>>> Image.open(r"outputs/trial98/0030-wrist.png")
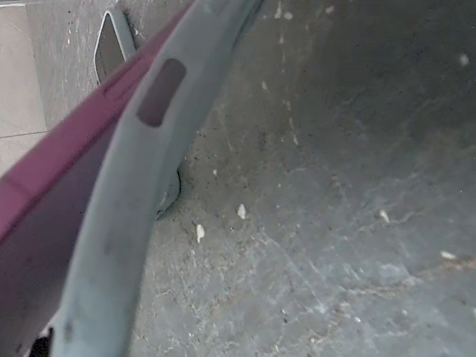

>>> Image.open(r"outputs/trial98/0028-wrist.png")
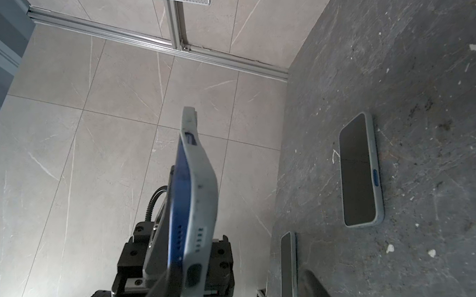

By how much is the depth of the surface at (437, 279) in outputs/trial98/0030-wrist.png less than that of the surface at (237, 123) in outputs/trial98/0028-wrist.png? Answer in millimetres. 707 millimetres.
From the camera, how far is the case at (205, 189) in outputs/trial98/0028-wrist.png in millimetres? 89 millimetres.
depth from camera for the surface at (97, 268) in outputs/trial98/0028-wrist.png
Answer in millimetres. 719 millimetres.
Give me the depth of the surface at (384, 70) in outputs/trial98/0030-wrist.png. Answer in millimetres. 165 millimetres.
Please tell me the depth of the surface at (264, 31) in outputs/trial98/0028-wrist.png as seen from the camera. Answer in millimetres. 749 millimetres.
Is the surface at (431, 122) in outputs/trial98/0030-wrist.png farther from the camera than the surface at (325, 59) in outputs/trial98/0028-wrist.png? Nope.
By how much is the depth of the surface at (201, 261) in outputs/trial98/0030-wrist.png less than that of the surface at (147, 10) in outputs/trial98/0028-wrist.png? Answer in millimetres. 452 millimetres.
